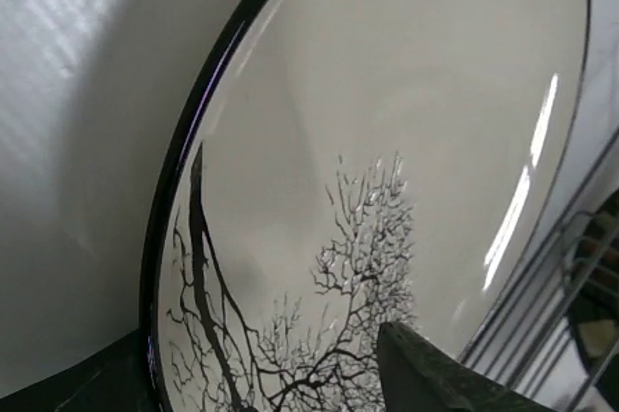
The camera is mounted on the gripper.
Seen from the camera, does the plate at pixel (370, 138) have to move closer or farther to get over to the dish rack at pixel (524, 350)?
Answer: farther
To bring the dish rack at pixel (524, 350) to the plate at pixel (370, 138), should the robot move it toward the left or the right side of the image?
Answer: left
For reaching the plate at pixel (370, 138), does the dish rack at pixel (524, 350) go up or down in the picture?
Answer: up
